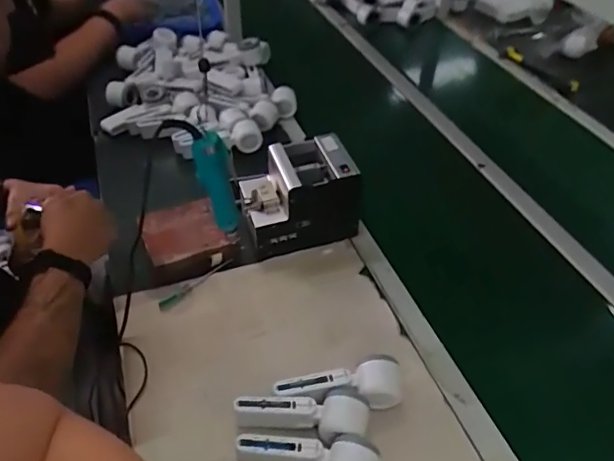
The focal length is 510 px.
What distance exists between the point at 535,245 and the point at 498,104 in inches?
42.77

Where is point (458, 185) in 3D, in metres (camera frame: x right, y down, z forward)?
(0.331, -0.098, 1.107)

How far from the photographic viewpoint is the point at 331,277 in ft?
2.70

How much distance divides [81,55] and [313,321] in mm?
749

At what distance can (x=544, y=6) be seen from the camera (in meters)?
1.42

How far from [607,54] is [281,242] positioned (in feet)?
3.51

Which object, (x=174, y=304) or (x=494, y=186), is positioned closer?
(x=174, y=304)

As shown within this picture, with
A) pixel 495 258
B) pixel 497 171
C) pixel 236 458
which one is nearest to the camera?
pixel 236 458

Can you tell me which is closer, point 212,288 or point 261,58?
point 212,288

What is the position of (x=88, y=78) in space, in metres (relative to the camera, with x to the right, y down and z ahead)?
(-0.445, -0.310, 1.034)

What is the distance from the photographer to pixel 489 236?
3.708 feet

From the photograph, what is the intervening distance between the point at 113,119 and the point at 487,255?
33.33 inches

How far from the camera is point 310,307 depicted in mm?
781

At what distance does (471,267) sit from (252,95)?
2.012 ft

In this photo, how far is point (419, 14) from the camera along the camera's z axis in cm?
138.6

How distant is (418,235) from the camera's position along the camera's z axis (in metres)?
1.15

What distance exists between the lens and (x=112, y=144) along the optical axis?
1032 millimetres

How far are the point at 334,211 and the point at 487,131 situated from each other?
1410 millimetres

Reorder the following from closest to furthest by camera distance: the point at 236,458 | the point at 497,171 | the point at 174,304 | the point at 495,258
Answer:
the point at 236,458
the point at 174,304
the point at 497,171
the point at 495,258

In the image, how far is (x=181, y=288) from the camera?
2.566 feet

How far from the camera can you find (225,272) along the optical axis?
81.7 cm

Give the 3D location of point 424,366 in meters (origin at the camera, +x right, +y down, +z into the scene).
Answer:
(0.159, 0.183, 0.686)

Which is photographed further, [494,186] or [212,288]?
[494,186]
